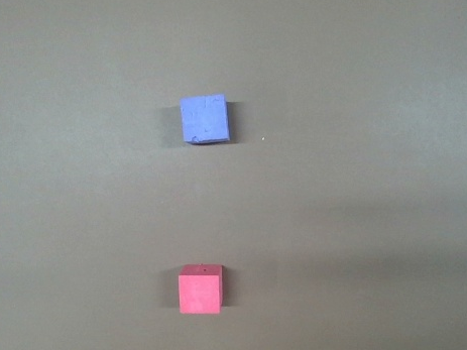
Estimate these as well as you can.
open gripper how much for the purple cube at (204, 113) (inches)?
2.4 inches

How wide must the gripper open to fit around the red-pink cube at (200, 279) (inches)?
2.5 inches

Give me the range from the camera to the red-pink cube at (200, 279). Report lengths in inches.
22.6 inches

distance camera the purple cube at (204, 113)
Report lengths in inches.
21.0 inches

